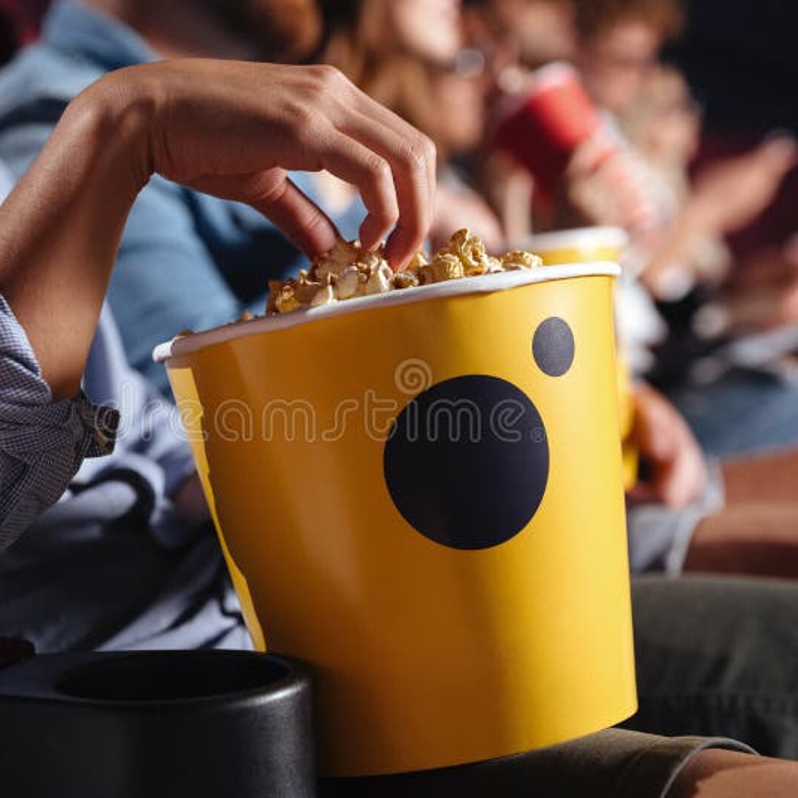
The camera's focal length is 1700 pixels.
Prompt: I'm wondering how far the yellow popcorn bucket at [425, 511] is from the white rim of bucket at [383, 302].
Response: approx. 4 inches

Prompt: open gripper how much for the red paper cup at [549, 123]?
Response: approx. 3 inches

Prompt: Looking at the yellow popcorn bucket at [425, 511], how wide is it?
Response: approx. 8 inches

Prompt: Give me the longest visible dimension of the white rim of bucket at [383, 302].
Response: approx. 8 inches

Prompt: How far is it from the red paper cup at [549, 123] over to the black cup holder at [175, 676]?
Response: approx. 29 inches

